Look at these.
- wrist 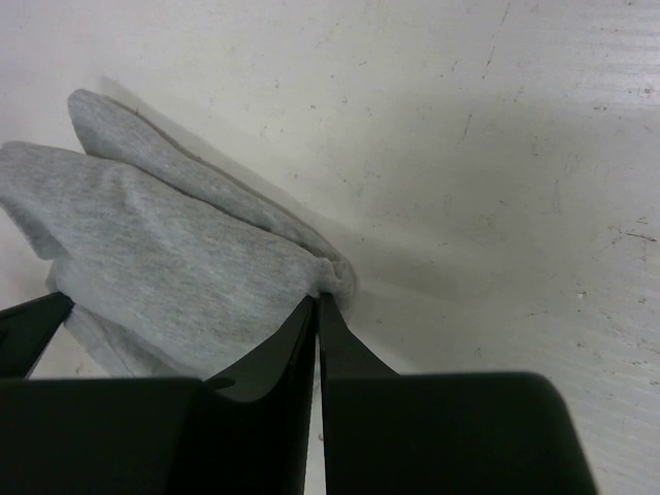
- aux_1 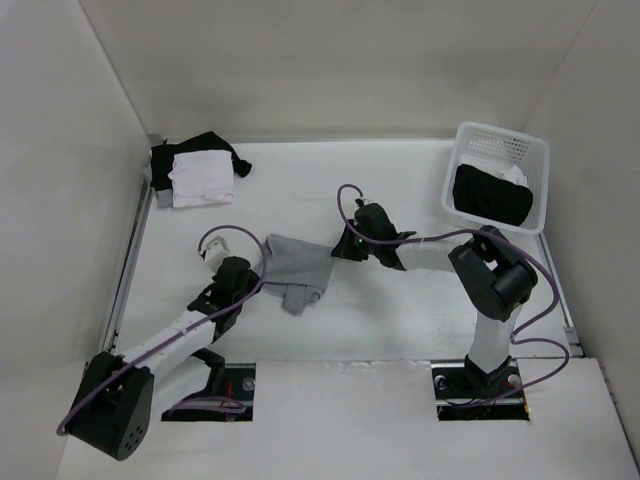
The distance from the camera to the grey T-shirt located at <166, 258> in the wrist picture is 18.4 centimeters.
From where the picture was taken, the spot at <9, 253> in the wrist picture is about 38.5 centimeters away.
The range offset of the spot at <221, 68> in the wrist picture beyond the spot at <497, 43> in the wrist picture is 6.1 centimeters.
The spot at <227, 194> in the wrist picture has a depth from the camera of 17.0 centimeters.
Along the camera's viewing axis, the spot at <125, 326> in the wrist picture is 21.5 centimeters out.
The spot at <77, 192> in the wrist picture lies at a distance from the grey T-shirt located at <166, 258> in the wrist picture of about 5.5 centimeters.
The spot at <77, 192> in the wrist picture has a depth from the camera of 18.9 centimeters.
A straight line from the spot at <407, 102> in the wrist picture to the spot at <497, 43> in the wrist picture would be 2.9 centimeters long.
